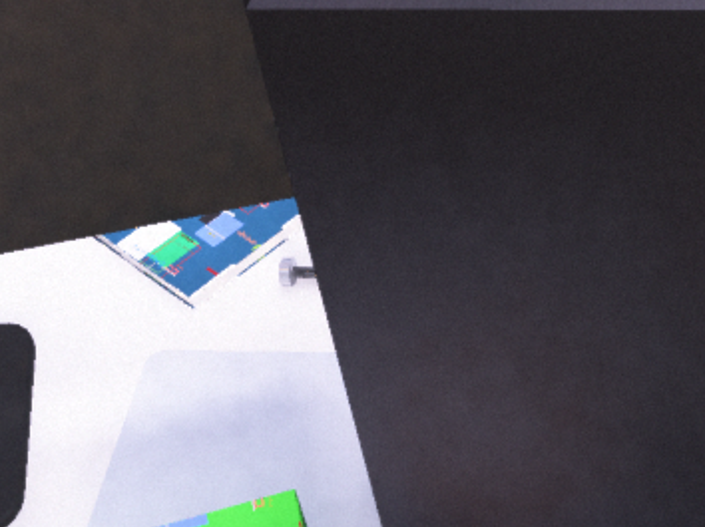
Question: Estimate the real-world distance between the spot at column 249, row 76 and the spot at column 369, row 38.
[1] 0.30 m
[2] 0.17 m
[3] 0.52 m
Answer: 1

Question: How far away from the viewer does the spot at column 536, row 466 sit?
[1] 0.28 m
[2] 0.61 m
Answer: 2

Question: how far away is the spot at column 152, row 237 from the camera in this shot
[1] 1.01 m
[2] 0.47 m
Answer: 1

